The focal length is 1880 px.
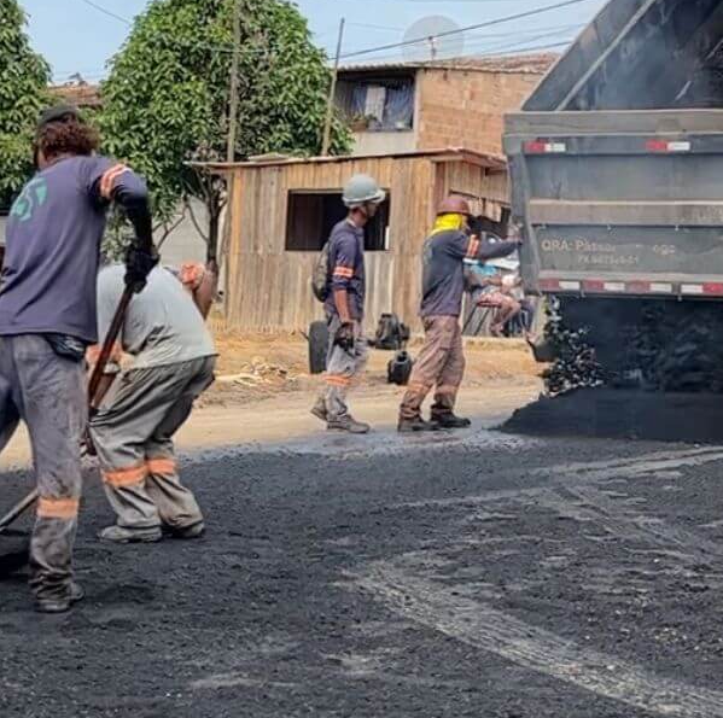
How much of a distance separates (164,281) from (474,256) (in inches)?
195

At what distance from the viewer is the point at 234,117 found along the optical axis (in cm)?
2826

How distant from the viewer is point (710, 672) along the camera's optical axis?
5.36m

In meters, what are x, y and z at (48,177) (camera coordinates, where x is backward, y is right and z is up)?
(-6.02, -1.01, 0.58)

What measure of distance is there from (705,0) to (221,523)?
19.3 feet

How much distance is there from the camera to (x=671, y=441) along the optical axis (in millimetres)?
11162

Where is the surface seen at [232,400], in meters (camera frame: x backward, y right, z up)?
(-16.18, -1.11, -0.35)

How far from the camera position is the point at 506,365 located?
2129cm

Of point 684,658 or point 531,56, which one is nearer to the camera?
point 684,658

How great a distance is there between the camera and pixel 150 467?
24.2 feet

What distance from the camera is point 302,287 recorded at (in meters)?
26.2

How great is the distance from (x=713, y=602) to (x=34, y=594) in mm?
2230

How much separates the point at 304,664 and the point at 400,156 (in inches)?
772

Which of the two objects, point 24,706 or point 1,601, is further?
point 1,601

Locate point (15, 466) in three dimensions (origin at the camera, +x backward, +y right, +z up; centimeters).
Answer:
(-1004, -186, -58)

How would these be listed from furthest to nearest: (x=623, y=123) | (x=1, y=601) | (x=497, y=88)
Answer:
(x=497, y=88) > (x=623, y=123) > (x=1, y=601)

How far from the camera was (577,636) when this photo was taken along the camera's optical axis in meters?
5.82

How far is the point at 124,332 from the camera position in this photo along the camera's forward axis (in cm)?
711

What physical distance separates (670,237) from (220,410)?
5111 millimetres

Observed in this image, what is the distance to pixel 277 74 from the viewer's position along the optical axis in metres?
31.8

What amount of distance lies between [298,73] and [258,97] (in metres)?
0.83

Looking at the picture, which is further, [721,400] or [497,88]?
[497,88]

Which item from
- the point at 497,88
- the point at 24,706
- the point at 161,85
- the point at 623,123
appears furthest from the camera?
the point at 497,88
